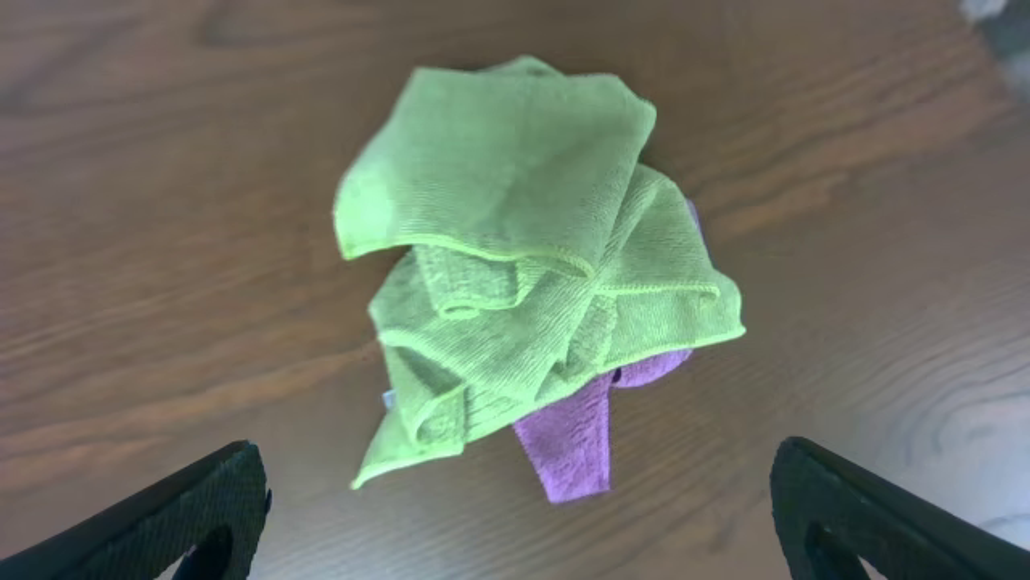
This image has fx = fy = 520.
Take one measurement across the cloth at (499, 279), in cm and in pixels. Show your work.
Actual size ≈ 20.7 cm
Edge pixels: (413, 75), (551, 401)
Size in pixels = sqrt((551 - 413)^2 + (401 - 75)^2) = 354 px
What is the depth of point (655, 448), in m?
0.327
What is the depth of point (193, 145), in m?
0.342
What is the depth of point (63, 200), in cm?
33.1
